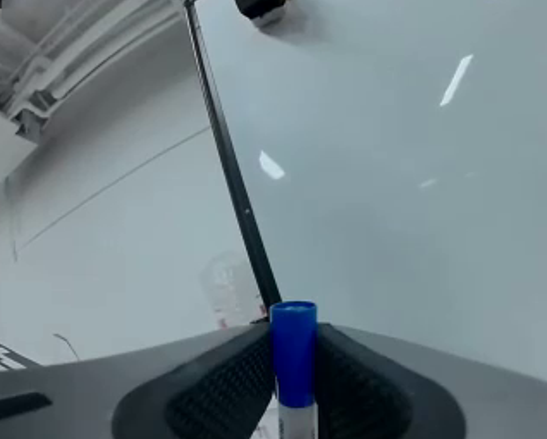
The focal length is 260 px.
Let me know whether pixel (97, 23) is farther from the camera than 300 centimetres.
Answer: No.
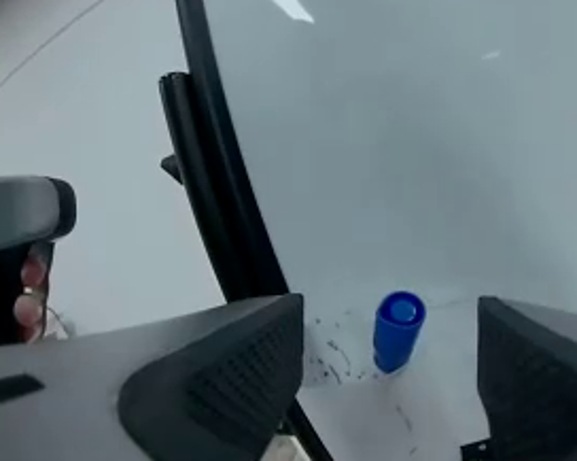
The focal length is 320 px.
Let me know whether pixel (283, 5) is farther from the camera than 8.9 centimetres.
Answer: Yes.
